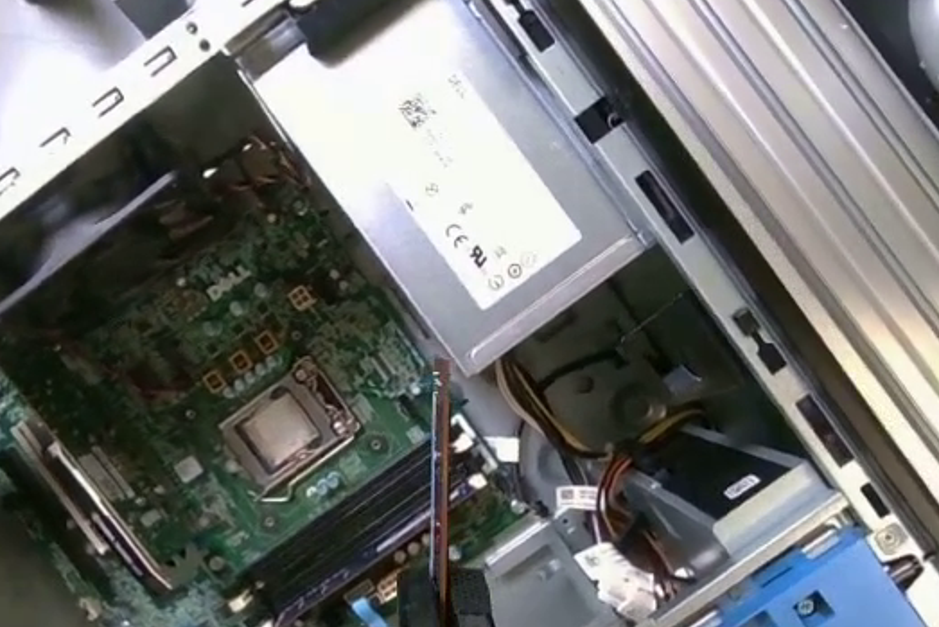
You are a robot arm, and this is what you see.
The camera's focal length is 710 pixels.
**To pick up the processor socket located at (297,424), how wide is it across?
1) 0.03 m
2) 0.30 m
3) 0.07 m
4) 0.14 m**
3)

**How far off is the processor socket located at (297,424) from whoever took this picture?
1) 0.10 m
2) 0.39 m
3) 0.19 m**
2)

